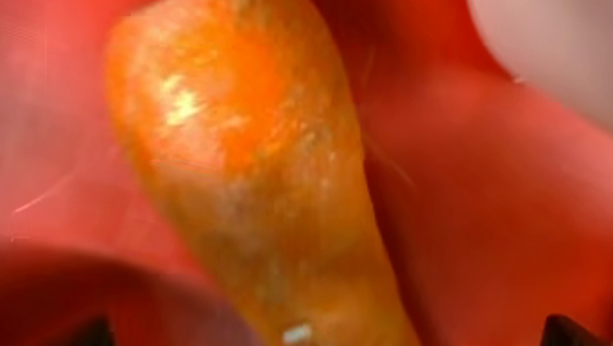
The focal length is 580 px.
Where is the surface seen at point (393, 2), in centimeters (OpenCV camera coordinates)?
(1.8, -3.5, 11.7)

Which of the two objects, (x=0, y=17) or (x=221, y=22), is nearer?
(x=221, y=22)

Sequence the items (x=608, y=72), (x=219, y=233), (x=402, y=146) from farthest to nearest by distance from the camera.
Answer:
(x=402, y=146) → (x=219, y=233) → (x=608, y=72)

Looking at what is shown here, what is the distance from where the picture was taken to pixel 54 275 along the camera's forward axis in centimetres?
12.6

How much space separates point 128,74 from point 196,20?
1.2cm

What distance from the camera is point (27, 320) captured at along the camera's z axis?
0.421ft

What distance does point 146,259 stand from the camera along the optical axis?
0.13 m

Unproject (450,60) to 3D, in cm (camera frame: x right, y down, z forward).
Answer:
(3.1, -2.4, 12.2)

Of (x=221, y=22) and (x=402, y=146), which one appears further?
(x=402, y=146)

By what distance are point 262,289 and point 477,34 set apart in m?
0.07

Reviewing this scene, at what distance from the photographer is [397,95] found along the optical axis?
123 millimetres

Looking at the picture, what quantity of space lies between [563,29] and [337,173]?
0.126 feet

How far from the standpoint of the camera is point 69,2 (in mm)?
110

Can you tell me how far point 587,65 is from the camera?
0.07 m

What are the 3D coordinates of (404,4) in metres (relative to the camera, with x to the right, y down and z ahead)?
(0.020, -0.035, 0.117)

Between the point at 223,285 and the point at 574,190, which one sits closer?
the point at 223,285

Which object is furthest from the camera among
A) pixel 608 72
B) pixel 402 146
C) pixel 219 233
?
pixel 402 146

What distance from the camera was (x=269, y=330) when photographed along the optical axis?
101 mm

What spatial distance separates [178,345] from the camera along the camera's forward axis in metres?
0.14

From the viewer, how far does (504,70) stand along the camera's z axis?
124 mm
